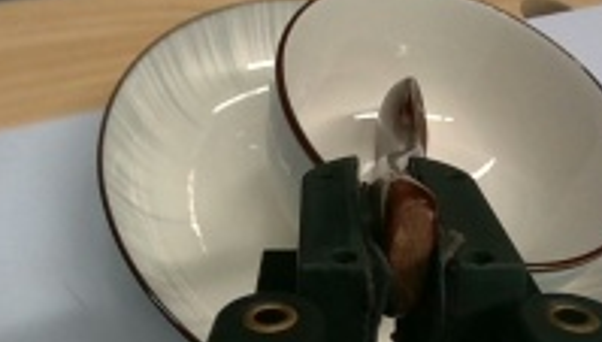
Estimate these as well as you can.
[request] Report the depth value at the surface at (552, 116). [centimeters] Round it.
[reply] 22
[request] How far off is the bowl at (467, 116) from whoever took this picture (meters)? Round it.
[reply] 0.23
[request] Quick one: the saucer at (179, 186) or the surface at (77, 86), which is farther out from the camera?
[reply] surface at (77, 86)
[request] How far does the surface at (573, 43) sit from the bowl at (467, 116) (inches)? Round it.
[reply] 7
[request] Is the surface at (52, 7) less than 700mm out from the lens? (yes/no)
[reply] yes
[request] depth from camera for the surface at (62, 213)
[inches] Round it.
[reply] 9
